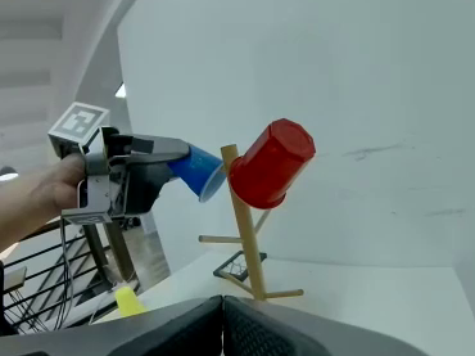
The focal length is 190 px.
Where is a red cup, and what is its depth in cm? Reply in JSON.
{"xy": [261, 178], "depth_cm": 18.3}
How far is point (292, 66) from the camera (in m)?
0.416
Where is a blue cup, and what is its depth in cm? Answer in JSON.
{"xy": [202, 170], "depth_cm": 25.2}
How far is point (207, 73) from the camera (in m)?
0.578
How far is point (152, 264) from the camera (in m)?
2.903
